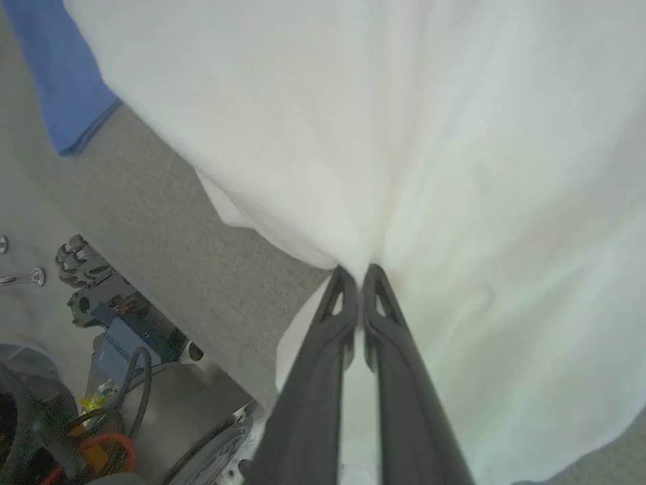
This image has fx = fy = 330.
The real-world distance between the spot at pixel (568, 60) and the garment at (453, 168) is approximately 0.054 m.
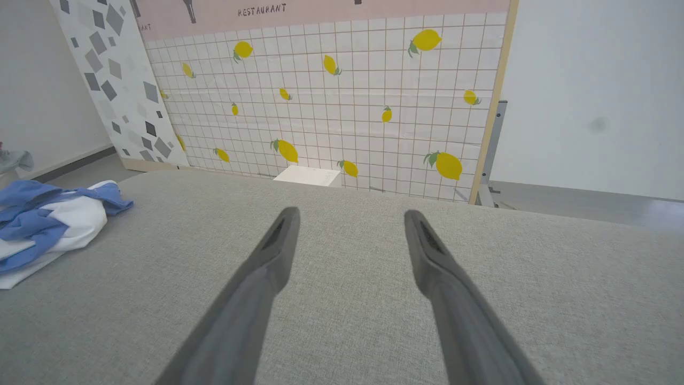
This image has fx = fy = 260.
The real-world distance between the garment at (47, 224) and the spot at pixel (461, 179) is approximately 0.911 m.
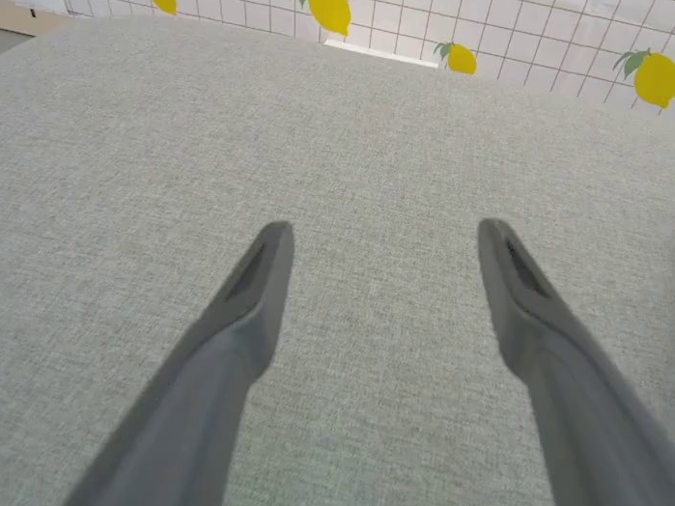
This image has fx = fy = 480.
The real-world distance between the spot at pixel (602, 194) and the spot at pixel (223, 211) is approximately 0.193 m.
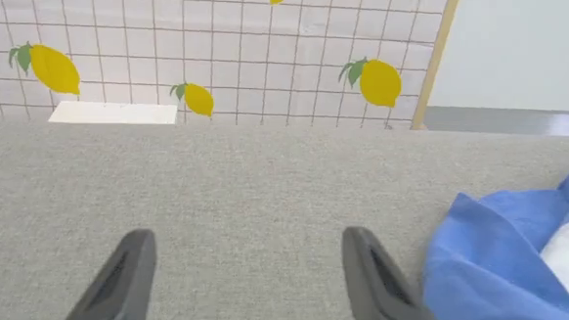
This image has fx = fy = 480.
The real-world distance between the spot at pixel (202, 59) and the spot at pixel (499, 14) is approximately 0.631 m.
